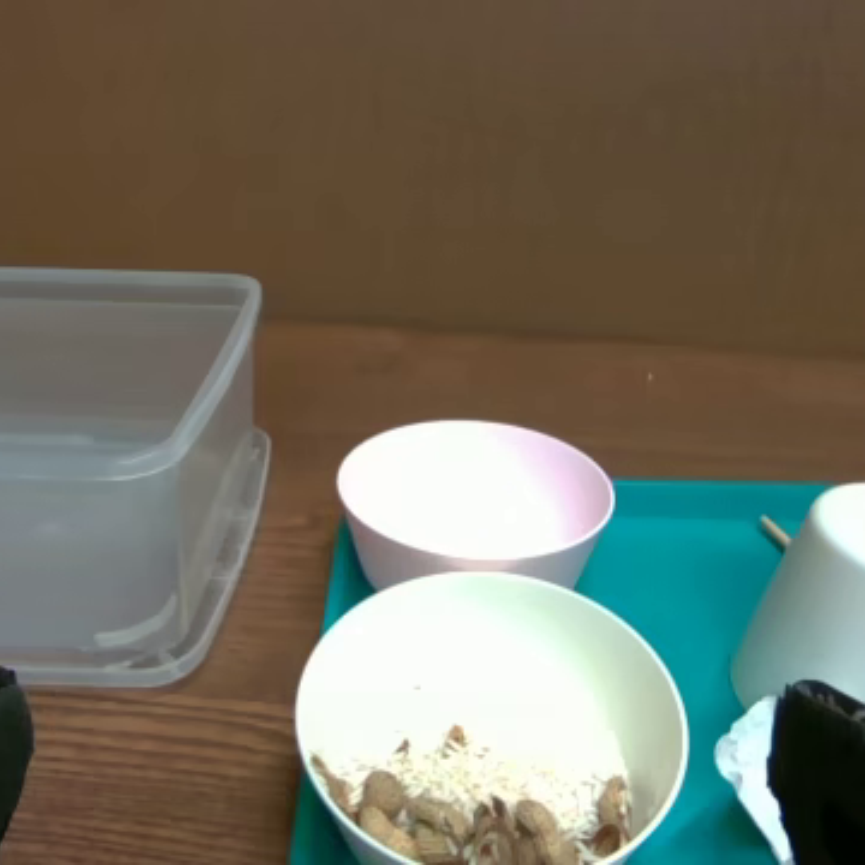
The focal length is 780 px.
* **the bowl located at (488, 652) along-axis offset from the fingertips:** 154 mm.
* **the bowl located at (488, 652) lateral side relative to the gripper:** Right.
